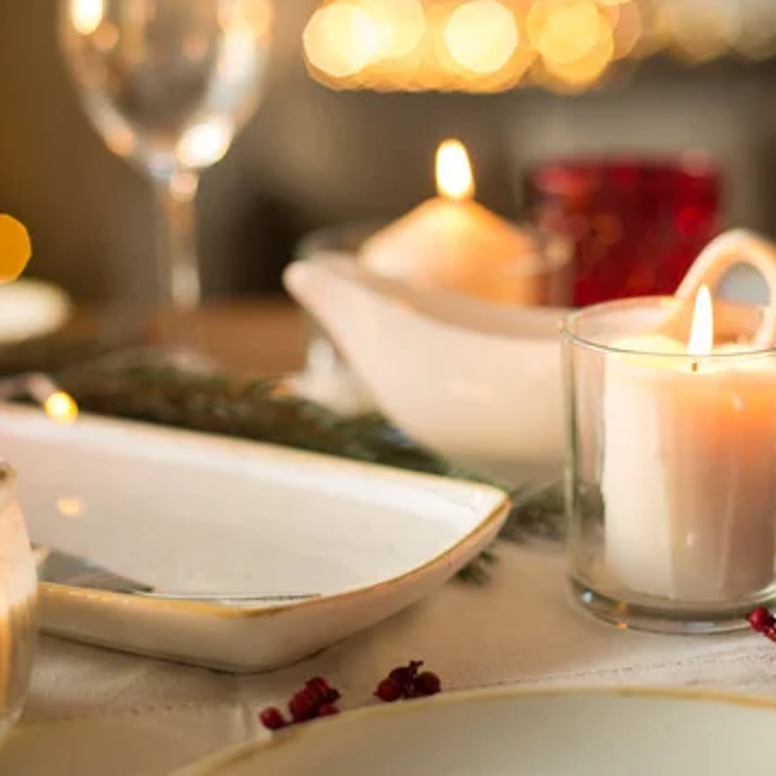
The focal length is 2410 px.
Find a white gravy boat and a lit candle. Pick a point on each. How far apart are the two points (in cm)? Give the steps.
White gravy boat: at (483, 353), depth ≈ 85.0 cm
Lit candle: at (692, 466), depth ≈ 72.4 cm
Offset across the image ≈ 6.6 cm
Depth offset = 85.0 - 72.4 = 12.6 cm
Total distance = sqrt(offset across the image^2 + depth offset^2) = sqrt(6.6^2 + 12.6^2) = 14.2 cm
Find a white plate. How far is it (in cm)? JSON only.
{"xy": [194, 520], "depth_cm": 80.3}
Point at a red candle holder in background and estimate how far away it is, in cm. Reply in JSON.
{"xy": [624, 220], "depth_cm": 102.4}
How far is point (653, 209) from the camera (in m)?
1.02
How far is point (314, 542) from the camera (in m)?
0.77
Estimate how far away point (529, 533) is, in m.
0.81
